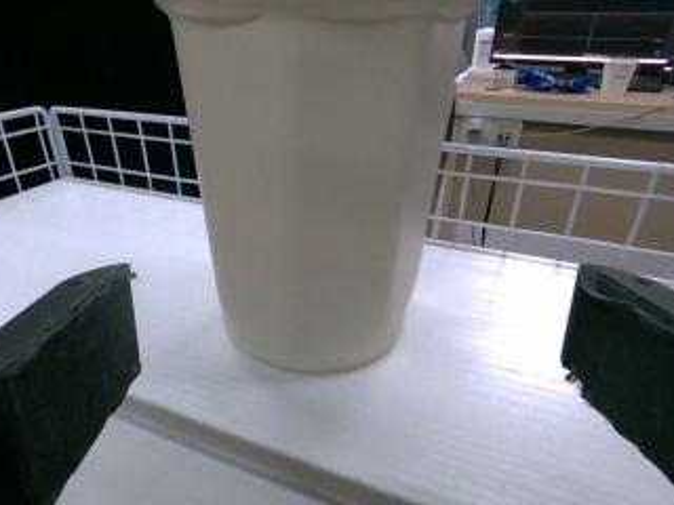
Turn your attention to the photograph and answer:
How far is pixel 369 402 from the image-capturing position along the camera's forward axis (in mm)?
144

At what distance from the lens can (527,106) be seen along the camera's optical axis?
1393mm

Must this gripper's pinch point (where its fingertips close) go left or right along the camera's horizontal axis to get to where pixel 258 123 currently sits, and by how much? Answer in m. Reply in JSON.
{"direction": "left", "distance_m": 0.022}

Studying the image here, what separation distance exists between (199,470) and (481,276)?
0.247 m

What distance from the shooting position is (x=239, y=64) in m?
0.106

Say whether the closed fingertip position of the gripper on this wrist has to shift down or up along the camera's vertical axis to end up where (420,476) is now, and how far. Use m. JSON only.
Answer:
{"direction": "down", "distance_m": 0.052}

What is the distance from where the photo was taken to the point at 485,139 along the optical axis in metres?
1.471

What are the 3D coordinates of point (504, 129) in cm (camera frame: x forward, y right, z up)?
(144.5, 51.6, 38.1)

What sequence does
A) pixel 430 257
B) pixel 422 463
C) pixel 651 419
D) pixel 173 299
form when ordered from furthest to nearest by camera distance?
pixel 430 257 → pixel 173 299 → pixel 422 463 → pixel 651 419

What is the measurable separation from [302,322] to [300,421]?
0.029 metres

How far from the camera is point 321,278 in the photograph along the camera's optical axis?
13.5 cm

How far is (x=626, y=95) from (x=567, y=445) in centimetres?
159.8

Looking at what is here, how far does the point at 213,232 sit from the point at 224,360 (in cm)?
4.7

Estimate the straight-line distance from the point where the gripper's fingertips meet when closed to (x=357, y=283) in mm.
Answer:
26

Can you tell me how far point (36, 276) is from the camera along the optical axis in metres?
0.206

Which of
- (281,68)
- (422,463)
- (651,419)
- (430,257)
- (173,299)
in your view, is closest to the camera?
(651,419)

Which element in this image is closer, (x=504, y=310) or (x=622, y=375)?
(x=622, y=375)

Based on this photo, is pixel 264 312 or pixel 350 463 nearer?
pixel 350 463

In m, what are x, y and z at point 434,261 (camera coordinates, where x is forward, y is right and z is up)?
(0.228, 0.048, -0.005)

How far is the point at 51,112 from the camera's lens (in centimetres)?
31.1

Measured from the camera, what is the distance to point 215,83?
0.366 feet

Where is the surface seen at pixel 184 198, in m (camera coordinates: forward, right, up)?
(0.299, -0.102, 0.036)

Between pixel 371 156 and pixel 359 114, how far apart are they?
1.2 centimetres

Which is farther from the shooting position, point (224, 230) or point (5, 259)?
point (5, 259)

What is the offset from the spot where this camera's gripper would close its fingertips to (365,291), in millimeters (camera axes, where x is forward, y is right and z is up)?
(28, 6, -5)

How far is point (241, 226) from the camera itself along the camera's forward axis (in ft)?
0.429

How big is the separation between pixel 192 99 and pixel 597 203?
1.599 m
